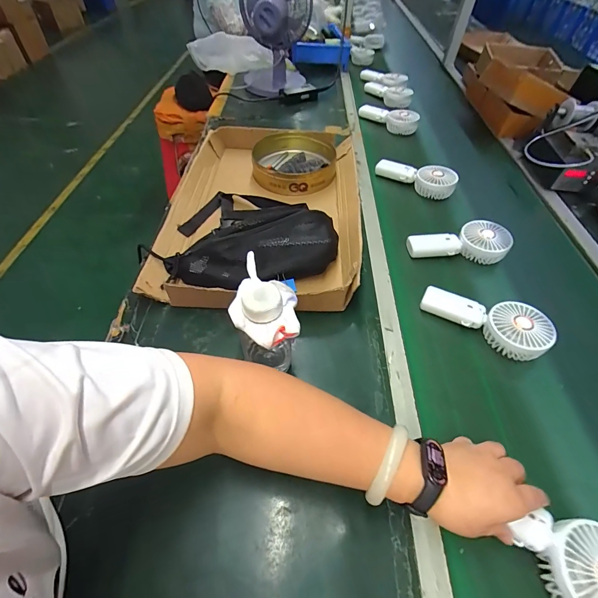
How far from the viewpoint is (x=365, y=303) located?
534 mm

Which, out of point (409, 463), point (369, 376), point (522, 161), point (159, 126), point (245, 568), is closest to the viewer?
point (409, 463)

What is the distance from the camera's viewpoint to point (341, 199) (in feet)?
2.306

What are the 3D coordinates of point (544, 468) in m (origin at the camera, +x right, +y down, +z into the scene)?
(0.302, 0.208, 0.401)

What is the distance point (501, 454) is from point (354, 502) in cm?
16.2

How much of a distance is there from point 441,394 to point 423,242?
0.279 m

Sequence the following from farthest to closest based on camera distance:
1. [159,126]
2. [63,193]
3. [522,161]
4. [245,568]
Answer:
[63,193], [159,126], [522,161], [245,568]

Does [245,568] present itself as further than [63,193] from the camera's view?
No

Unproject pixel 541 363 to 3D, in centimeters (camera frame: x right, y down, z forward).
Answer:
(35.7, 9.5, 48.1)

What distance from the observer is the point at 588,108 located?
2.550 ft

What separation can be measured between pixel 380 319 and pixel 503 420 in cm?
21.1

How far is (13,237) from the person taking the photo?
1.625m

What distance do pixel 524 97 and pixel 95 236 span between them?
1814 millimetres

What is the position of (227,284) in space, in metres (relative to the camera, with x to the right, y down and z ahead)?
(-0.105, -0.021, 0.480)

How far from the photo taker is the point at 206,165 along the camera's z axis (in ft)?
2.400

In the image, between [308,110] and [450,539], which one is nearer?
[450,539]

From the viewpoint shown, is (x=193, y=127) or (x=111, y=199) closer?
(x=193, y=127)

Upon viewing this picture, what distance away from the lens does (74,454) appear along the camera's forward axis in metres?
0.194

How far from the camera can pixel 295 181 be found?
0.682 metres

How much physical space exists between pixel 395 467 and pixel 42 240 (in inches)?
73.00

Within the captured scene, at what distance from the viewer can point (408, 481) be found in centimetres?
28.5

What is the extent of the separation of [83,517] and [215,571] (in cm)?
15.0

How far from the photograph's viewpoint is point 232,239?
52.3 cm
